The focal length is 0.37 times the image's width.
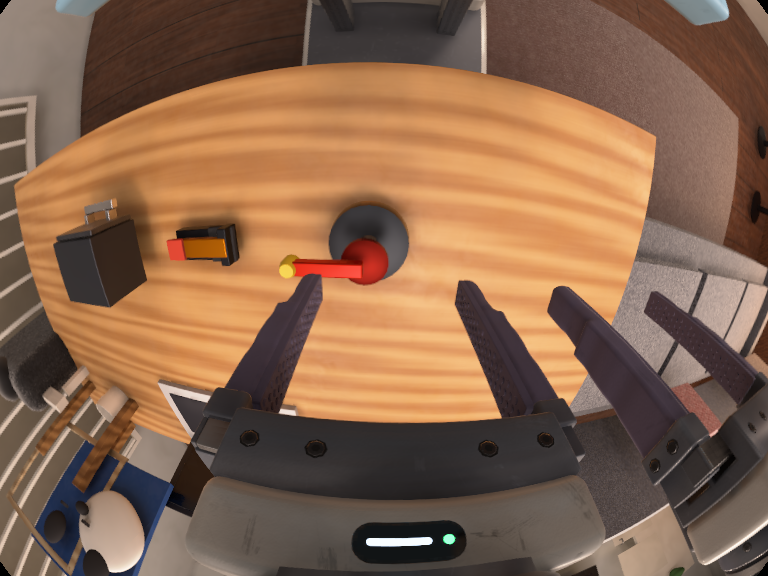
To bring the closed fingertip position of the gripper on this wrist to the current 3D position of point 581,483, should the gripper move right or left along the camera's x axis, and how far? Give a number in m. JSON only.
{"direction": "right", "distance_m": 0.038}

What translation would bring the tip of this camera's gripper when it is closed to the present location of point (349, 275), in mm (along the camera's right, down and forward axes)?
(-35, -12, 92)

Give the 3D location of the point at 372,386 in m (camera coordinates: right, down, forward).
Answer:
(-0.020, 0.170, 0.472)

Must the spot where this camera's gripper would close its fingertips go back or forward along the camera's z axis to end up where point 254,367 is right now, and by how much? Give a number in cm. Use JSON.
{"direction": "back", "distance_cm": 8.2}

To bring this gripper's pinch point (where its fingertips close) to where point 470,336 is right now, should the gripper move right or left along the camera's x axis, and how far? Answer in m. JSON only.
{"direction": "right", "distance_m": 0.039}

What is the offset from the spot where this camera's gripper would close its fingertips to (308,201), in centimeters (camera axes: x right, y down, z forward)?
(-9.8, -10.9, 16.8)

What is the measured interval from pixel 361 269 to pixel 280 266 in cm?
7.7

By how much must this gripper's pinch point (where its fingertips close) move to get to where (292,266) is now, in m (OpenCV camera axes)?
(-0.089, -0.021, 0.087)

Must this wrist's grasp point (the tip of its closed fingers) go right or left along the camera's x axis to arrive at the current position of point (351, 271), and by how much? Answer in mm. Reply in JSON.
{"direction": "left", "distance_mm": 33}

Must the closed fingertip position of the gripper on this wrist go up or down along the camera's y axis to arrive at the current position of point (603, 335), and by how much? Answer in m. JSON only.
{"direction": "down", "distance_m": 0.018}

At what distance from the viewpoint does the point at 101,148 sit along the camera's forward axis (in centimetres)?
27.6

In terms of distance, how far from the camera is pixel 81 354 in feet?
1.655

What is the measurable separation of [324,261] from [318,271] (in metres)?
0.011

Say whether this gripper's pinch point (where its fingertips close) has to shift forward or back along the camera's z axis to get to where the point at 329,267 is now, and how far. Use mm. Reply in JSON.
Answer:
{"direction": "forward", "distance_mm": 89}

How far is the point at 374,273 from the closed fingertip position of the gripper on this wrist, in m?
0.112

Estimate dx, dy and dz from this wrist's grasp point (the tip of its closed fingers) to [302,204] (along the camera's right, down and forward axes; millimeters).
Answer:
(-106, -106, 170)

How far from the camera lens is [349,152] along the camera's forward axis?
310 millimetres

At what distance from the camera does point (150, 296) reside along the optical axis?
1.321 feet

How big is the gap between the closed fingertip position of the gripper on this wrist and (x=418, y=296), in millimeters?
230
